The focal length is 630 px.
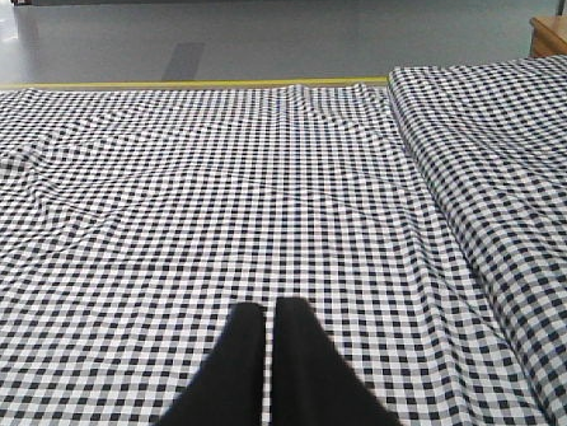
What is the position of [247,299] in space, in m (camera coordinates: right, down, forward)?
(-0.048, 0.113, 0.832)

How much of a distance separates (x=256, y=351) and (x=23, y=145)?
126.7 cm

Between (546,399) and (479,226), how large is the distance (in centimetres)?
28.1

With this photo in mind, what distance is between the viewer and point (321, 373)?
9.1 cm

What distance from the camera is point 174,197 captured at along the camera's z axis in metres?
1.061

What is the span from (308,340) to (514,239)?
0.765 meters

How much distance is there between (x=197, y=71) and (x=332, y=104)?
6.244 feet

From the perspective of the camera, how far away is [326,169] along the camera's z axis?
3.750 ft

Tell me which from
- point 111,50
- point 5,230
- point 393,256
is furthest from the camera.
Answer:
point 111,50

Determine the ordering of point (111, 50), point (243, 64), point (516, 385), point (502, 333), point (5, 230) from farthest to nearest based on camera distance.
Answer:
point (111, 50)
point (243, 64)
point (5, 230)
point (502, 333)
point (516, 385)

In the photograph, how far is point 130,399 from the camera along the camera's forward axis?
68.6cm

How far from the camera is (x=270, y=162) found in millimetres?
1173

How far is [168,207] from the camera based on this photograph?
3.398 ft

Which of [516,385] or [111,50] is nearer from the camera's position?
[516,385]

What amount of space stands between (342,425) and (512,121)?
1172 millimetres

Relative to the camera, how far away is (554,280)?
2.395 ft

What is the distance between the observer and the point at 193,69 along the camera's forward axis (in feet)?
10.569

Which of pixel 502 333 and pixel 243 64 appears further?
pixel 243 64

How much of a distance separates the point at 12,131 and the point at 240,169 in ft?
1.731

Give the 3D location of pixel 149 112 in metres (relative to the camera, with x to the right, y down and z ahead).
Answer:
(-0.300, -0.224, 1.398)

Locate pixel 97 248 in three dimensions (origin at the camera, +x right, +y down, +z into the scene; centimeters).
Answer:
(-27.6, 5.3, 93.7)

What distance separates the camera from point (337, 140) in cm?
125.5

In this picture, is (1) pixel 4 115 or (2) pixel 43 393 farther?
(1) pixel 4 115
